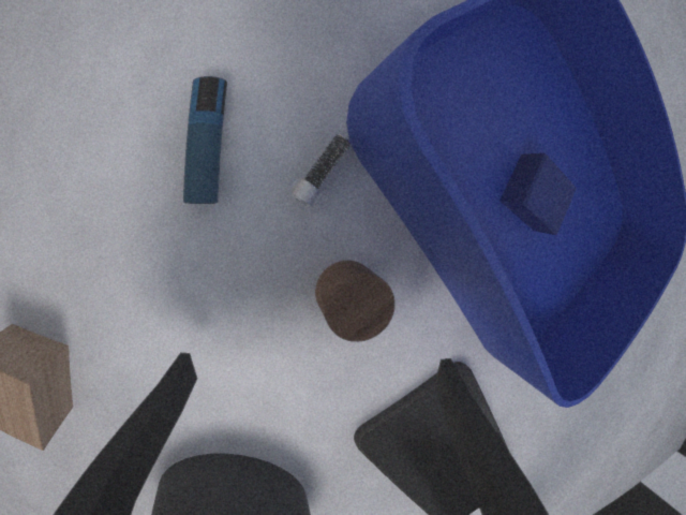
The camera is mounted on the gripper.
### Would you say pixel (214, 324) sits under 30 centimeters away from the camera?
[A] Yes
[B] No
A

### From where this photo was taken, how far away is pixel (418, 173)?
[A] 10.1 centimeters
[B] 6.3 centimeters
A

### What's the range from the camera to the cylinder at (354, 300)?
[A] 13.1 centimeters
[B] 21.0 centimeters
[C] 8.1 centimeters
A

### If I'm looking through this camera, how far away is the bolt at (318, 172)?
[A] 7.4 centimeters
[B] 13.3 centimeters
[C] 2.3 centimeters
[D] 4.1 centimeters
B

### For this image, determine the depth of the block at (538, 193).
[A] 14.3 centimeters
[B] 27.0 centimeters
A

